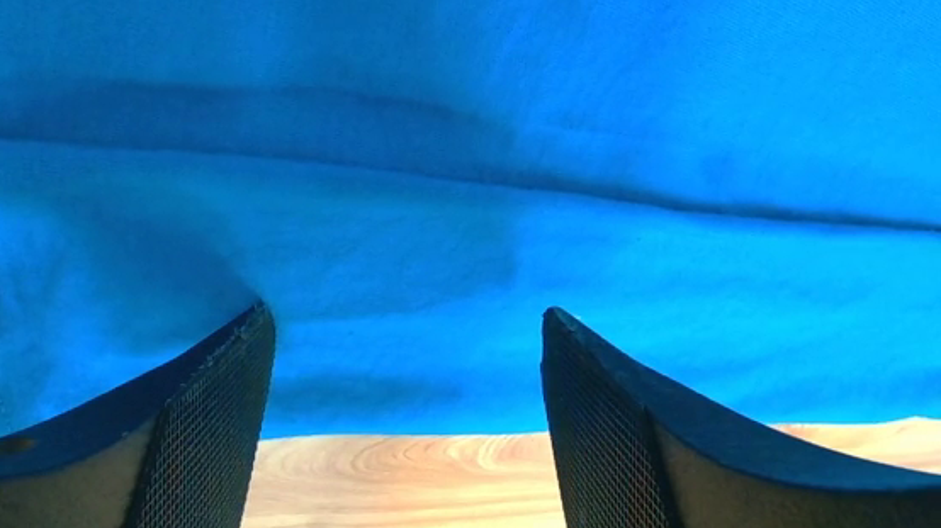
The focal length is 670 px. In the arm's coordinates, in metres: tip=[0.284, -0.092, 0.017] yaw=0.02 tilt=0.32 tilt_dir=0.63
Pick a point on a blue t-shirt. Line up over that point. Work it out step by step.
Blue t-shirt: at (398, 78)
Going straight down, the gripper lands at: (396, 304)
Error right in the image ≈ 0.001 m
Error up in the image ≈ 0.057 m
Image right, in the arm's axes = (cos(yaw), sin(yaw)) = (cos(0.02), sin(0.02)) = (1.000, 0.020)
Image up, in the arm's axes = (-sin(yaw), cos(yaw)) = (-0.020, 1.000)
Move = error right × image right + error up × image up = 0.001 × (1.000, 0.020) + 0.057 × (-0.020, 1.000) = (0.000, 0.057) m
New position = tip + move = (0.284, -0.092) + (0.000, 0.057) = (0.284, -0.035) m
Length of the move = √(0.000² + 0.057²) = 0.057 m
Lined up before the move (within 0.02 m)? 0.057 ≥ 0.02, so no
